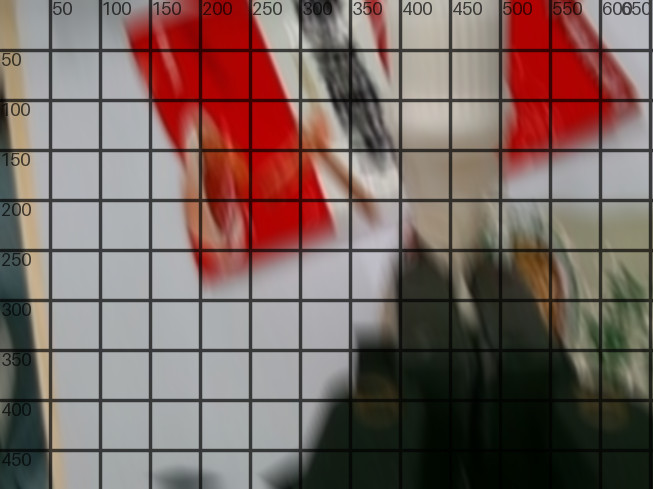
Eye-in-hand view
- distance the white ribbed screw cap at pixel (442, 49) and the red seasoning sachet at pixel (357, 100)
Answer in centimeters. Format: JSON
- {"result_cm": 23.0}
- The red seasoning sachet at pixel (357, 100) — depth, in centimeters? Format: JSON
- {"result_cm": 31.4}
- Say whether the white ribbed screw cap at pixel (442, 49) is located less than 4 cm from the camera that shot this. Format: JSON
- {"result": false}
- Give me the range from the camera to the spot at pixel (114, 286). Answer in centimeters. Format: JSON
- {"result_cm": 30.0}
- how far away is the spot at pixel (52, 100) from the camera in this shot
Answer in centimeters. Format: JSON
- {"result_cm": 34.6}
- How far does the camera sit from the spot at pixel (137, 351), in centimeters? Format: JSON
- {"result_cm": 28.6}
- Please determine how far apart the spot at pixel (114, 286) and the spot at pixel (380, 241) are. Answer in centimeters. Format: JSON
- {"result_cm": 12.7}
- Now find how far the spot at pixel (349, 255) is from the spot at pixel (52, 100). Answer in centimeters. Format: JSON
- {"result_cm": 18.6}
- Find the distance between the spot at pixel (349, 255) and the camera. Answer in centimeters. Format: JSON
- {"result_cm": 29.0}
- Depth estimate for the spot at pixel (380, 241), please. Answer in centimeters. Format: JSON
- {"result_cm": 29.1}
